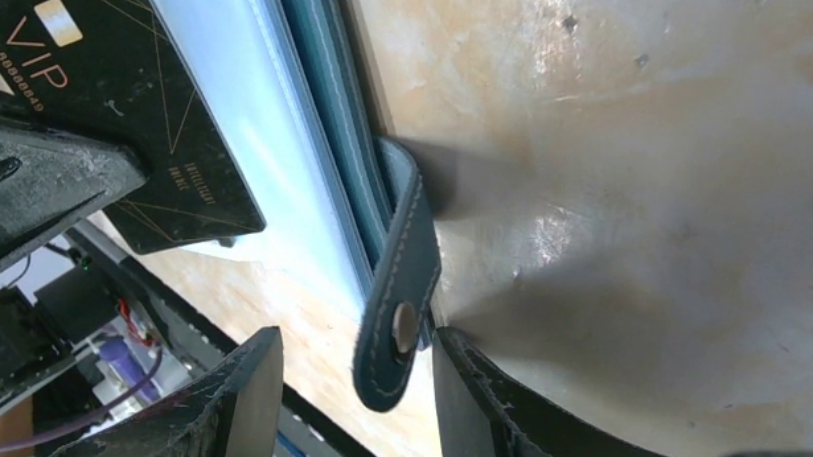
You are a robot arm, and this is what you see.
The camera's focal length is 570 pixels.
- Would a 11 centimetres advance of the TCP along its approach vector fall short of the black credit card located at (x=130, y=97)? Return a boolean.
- false
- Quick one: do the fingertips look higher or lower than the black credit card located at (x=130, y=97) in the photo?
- lower
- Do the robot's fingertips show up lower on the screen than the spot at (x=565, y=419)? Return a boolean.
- false
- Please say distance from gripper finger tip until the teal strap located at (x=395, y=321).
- 4.5 centimetres
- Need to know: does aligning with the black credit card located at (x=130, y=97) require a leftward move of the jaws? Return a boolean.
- true
